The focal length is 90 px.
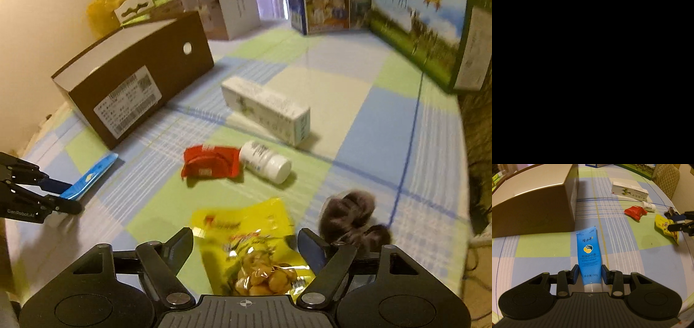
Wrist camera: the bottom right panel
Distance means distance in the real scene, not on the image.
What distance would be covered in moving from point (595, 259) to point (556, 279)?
79mm

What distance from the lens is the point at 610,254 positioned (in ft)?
0.60

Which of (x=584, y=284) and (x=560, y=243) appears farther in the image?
(x=560, y=243)

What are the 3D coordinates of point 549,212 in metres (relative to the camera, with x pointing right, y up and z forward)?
(-0.071, 0.054, 0.147)

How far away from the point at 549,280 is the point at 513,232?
0.680 ft

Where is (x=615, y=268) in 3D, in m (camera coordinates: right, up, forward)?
(0.047, -0.047, 0.169)

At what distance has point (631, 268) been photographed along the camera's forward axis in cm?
16.8

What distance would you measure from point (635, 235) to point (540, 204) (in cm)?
20.9

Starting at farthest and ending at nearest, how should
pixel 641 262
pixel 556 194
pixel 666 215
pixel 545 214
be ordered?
1. pixel 666 215
2. pixel 641 262
3. pixel 545 214
4. pixel 556 194

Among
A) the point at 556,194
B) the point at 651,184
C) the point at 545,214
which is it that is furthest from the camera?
the point at 651,184

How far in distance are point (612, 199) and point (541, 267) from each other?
0.879 feet

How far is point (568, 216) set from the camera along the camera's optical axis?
0.529 feet

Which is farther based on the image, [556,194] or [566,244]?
[566,244]

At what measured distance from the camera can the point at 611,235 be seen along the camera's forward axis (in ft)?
0.67

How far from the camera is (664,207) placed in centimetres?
26.6

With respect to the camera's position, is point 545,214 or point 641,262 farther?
point 641,262

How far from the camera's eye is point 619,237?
201mm

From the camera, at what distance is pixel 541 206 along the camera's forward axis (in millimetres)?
132

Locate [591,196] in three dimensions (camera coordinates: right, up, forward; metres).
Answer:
(0.004, 0.147, 0.268)

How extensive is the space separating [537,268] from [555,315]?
156 millimetres

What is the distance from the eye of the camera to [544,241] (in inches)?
7.71

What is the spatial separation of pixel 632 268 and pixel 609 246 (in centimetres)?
6.5

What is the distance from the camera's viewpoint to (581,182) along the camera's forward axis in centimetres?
31.5
